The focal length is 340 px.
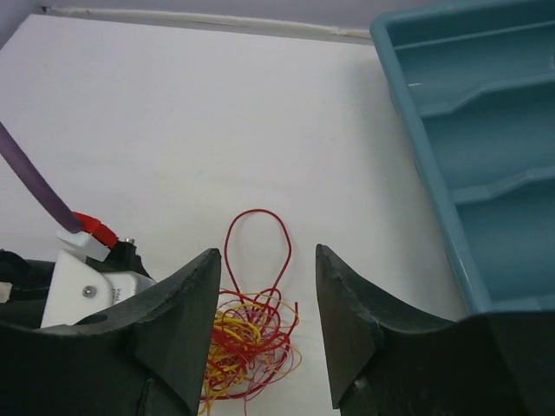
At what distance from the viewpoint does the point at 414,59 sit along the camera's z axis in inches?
18.52

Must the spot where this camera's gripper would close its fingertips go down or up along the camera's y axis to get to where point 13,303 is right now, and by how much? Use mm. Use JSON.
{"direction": "down", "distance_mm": 38}

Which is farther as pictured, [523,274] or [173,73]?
[173,73]

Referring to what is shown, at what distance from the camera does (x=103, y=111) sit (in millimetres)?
546

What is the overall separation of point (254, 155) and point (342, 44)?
251 mm

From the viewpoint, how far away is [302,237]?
1.385 feet

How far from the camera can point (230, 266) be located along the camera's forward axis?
41.5 cm

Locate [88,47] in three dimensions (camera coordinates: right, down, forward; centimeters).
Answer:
(-34.9, -29.9, 61.9)

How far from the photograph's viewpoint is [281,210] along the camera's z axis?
0.441 metres

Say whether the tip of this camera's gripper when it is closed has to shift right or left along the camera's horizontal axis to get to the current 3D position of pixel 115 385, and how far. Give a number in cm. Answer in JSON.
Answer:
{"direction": "left", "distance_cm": 2.3}

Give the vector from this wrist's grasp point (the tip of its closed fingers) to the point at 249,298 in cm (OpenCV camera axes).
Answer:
(-2.9, 8.2, 24.6)

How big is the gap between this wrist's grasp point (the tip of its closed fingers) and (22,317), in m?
0.167

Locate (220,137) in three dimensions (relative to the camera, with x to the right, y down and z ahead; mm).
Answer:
(-85, -107, 500)

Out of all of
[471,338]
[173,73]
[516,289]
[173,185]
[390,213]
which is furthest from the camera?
[173,73]

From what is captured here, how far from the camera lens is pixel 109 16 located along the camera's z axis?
66.1 centimetres

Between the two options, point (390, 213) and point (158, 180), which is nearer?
point (390, 213)

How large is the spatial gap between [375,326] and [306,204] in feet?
1.242

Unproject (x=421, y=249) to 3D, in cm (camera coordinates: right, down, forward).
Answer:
(16.8, 4.6, 40.2)

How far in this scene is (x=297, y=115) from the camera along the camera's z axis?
0.504m

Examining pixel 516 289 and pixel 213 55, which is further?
pixel 213 55

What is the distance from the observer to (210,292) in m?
0.126

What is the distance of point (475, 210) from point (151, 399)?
0.384 meters

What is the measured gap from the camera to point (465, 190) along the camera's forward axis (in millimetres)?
364

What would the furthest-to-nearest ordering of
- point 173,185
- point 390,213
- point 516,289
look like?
point 173,185 → point 390,213 → point 516,289

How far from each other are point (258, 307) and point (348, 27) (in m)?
0.483

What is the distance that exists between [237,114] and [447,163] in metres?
0.300

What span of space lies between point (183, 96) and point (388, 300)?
0.530 m
